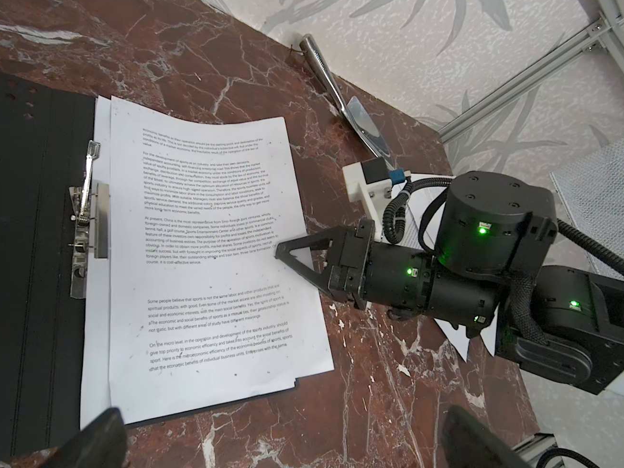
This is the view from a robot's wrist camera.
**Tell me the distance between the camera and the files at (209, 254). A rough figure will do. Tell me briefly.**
352 mm.

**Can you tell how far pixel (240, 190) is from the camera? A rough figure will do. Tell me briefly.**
Roughly 412 mm.

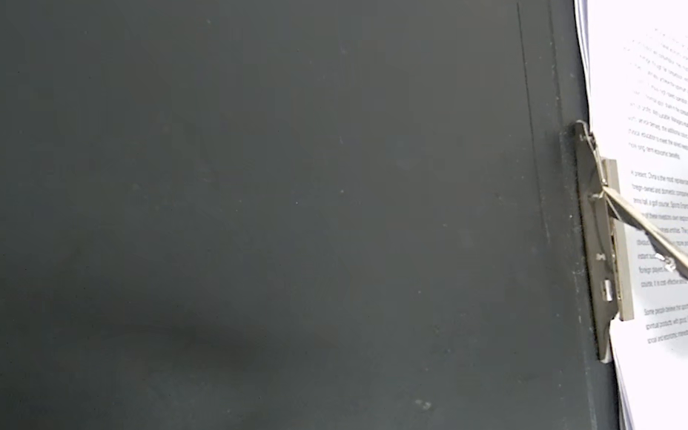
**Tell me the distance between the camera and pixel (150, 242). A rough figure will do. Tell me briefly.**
111 mm.

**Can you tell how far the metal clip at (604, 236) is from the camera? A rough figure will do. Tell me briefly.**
Roughly 229 mm.

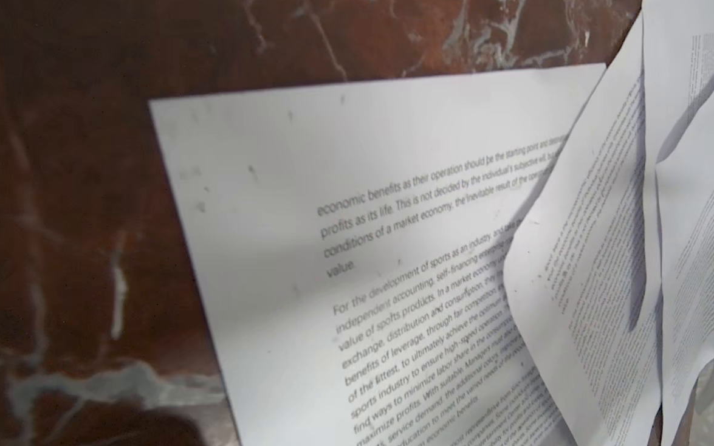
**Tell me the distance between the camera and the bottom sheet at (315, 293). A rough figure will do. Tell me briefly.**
112 mm.

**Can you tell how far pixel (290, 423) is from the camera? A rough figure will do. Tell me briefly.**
Roughly 111 mm.

